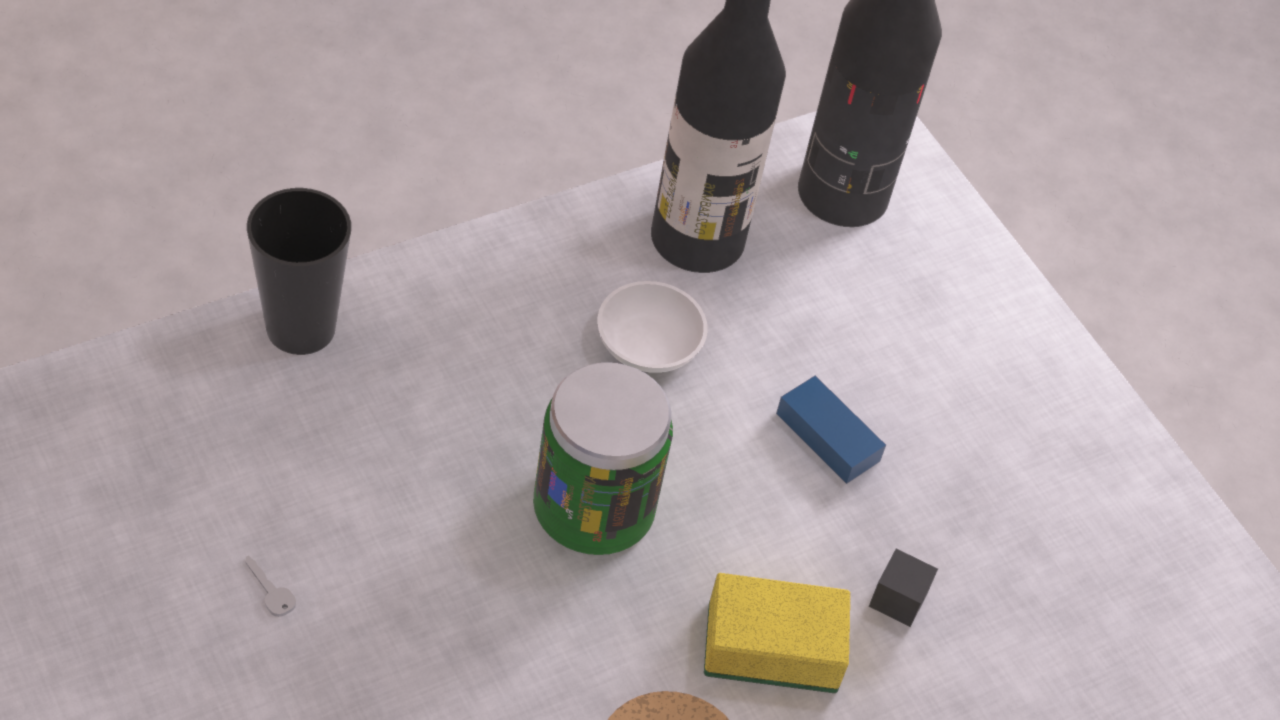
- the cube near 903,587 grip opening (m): 0.03
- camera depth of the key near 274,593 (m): 1.41
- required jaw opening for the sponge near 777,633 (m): 0.10
